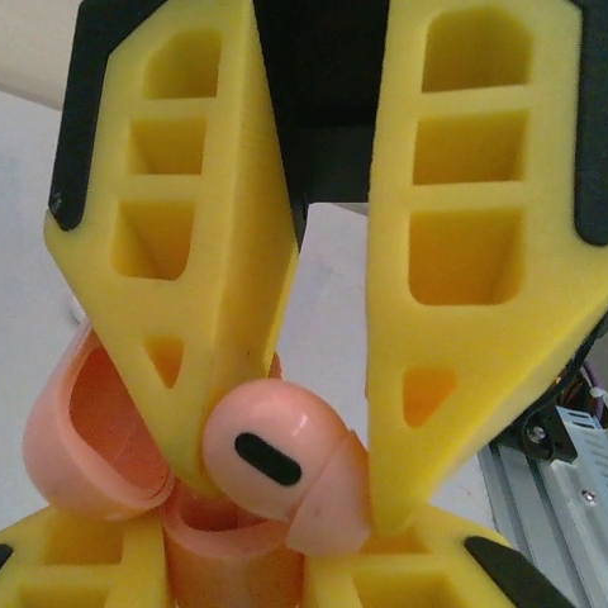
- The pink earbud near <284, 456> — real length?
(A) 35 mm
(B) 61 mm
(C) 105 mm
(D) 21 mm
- D
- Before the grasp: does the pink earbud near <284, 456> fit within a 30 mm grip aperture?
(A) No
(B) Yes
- B
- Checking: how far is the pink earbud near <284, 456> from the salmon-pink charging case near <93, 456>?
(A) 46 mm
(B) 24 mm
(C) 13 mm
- B
